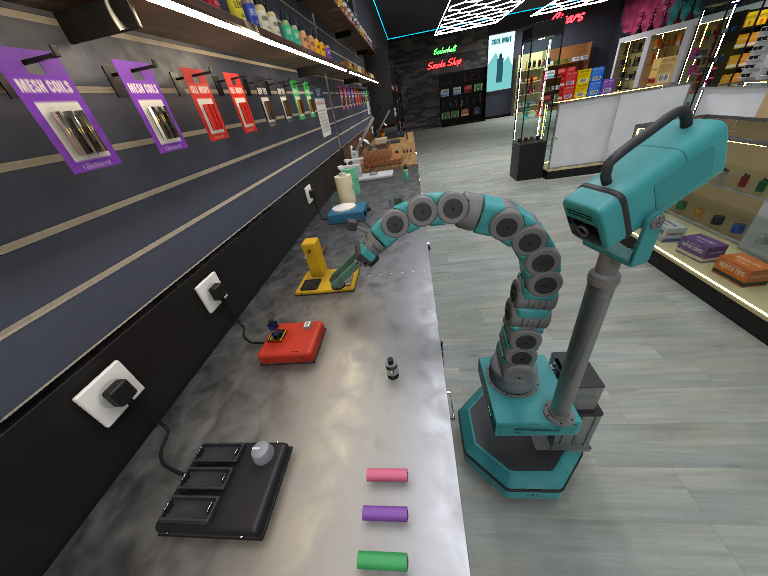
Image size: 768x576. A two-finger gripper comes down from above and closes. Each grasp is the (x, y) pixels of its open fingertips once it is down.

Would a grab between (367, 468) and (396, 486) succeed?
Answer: No

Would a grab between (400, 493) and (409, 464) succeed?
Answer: Yes

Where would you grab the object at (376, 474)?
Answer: [[387, 491], [388, 464]]

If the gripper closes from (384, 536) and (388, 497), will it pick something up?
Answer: Yes

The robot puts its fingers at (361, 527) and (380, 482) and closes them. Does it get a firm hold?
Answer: No

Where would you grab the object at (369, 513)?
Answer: [[386, 500], [386, 532]]

